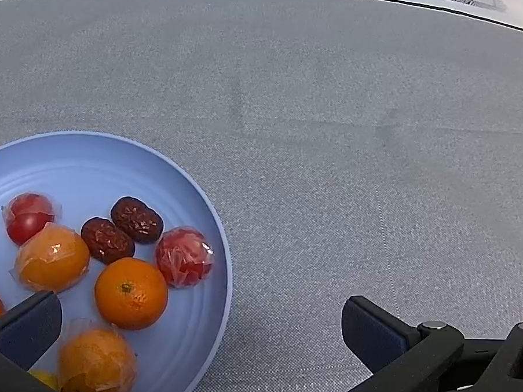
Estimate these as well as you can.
Prompt: Scanning this image right to left, as in Arabic, would you reach the grey cloth at (471,174) before or after the centre?
Response: before

Prompt: Which vertical edge of the picture, left or right, is furthest from the blue plate at (84,171)?
Response: right

